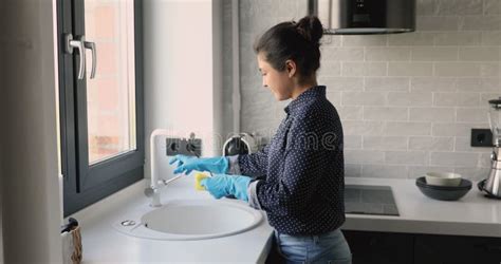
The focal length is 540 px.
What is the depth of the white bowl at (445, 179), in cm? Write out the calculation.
Opposite edges: (425, 179), (461, 179)
True size ≈ 15.1 cm
Size in pixels = 461 - 425 = 36 px
Depth = focal length · true size / size in pixels = 540 · 15.1 / 36 = 226.5 cm
